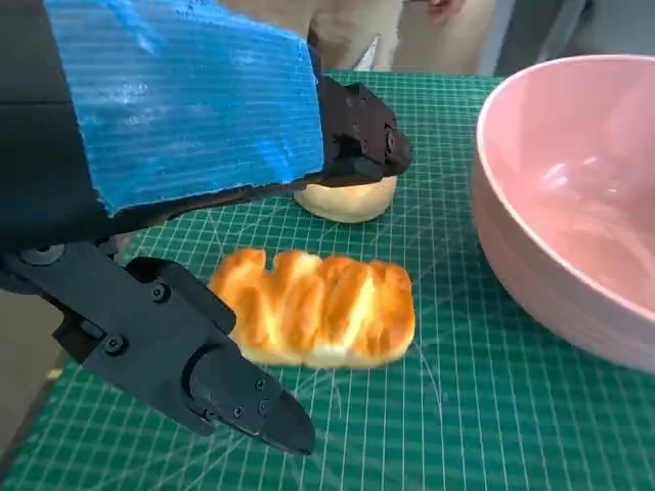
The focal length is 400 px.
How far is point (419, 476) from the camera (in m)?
0.19
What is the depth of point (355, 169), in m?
0.11
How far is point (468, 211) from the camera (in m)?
0.29
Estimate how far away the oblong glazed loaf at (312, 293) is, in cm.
21.3
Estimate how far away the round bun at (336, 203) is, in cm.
27.5
